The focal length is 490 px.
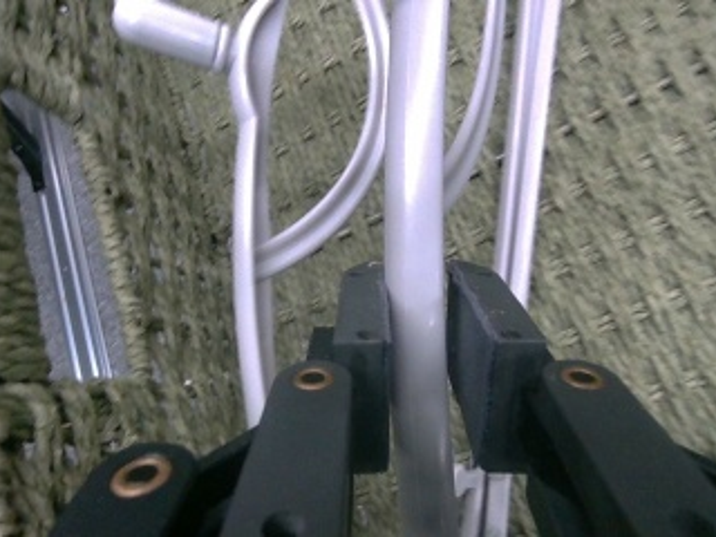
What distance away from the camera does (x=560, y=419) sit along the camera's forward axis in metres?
0.061

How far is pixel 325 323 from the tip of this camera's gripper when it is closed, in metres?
0.078

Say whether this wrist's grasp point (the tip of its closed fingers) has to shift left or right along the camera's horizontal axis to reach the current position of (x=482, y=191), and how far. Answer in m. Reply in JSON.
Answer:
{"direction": "right", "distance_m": 0.031}

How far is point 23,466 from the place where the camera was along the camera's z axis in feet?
0.283

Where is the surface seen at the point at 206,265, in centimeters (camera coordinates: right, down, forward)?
(-5.7, -0.1, 18.5)

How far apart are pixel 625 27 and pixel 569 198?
0.067 metres

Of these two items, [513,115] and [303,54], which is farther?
[303,54]

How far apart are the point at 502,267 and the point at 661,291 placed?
0.052m

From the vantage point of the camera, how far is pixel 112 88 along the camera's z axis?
16.9 centimetres

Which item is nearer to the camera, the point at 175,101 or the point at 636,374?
the point at 636,374

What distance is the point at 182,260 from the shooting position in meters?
0.168

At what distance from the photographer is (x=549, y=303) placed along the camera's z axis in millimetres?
165

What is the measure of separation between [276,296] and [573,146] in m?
0.124

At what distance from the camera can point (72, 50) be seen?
0.504 ft

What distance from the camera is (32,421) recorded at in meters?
0.090

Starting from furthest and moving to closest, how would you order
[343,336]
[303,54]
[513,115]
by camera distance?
[303,54], [513,115], [343,336]

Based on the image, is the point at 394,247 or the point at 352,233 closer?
the point at 394,247

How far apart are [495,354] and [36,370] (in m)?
0.086

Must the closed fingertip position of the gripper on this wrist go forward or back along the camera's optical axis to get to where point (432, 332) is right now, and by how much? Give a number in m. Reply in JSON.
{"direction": "back", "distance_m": 0.023}

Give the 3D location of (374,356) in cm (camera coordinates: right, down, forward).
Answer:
(0.3, 1.4, 7.6)

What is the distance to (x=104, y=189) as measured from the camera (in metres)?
0.142

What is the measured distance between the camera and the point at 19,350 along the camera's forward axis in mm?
93

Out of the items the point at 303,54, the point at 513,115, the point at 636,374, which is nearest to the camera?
the point at 636,374

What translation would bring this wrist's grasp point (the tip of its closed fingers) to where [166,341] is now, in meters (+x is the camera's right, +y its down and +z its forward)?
(-0.070, 0.014, 0.029)

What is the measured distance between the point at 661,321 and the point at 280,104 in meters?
0.165

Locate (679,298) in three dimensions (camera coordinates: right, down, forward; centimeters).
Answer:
(10.6, 1.0, 15.5)

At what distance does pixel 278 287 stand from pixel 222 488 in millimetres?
131
